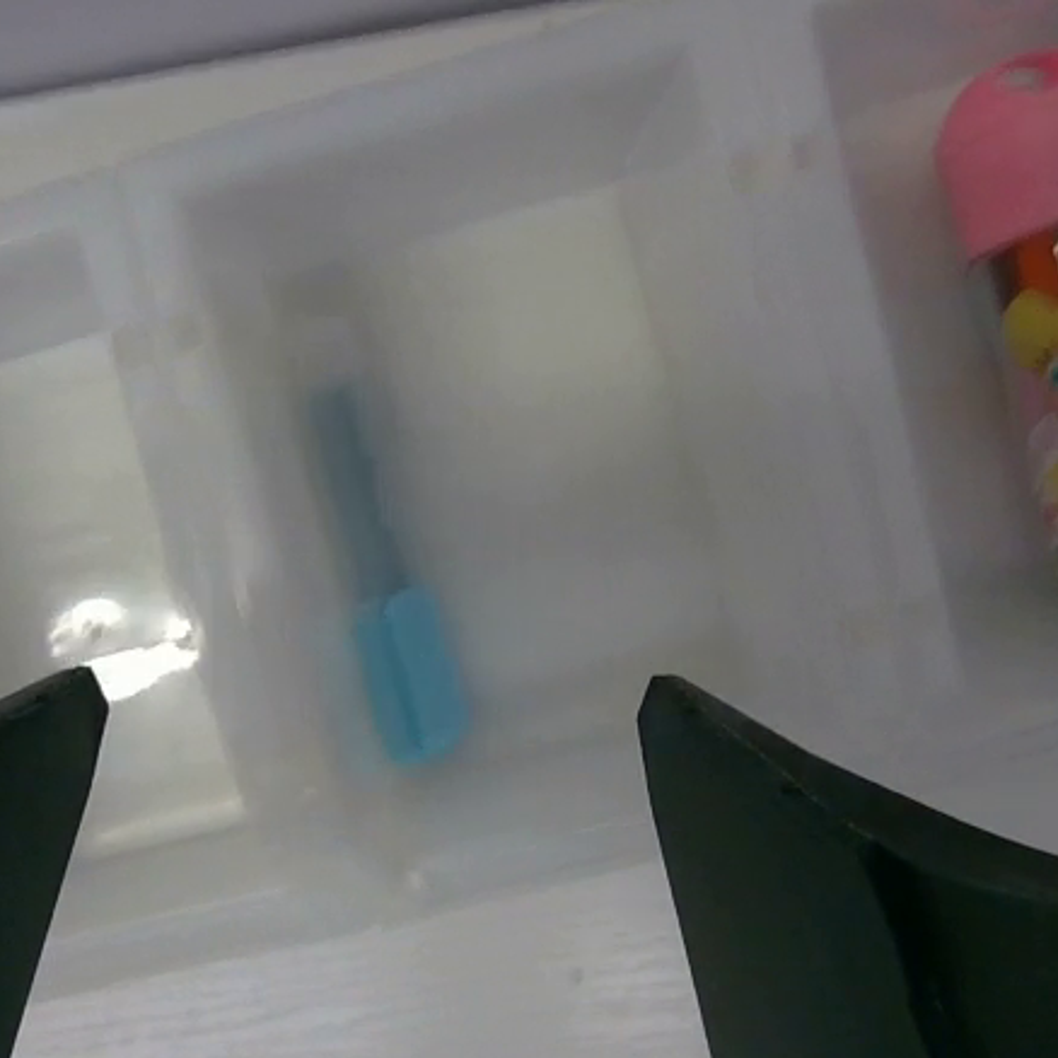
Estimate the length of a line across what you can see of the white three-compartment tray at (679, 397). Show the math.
Physical span ≈ 17.8 cm
Edge pixels: (337, 96), (525, 885)
Apparent span = √((525 - 337)² + (885 - 96)²) = 811 px
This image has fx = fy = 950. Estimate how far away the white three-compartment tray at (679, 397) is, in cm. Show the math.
Depth = focal length · physical span / apparent span = 950 · 17.8 / 811 = 20.9 cm
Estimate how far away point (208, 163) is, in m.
0.184
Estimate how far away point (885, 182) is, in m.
0.228
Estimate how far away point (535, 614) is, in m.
0.247
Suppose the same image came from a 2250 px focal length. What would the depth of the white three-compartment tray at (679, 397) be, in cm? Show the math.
Depth = focal length · physical span / apparent span = 2250 · 17.8 / 811 = 49.4 cm
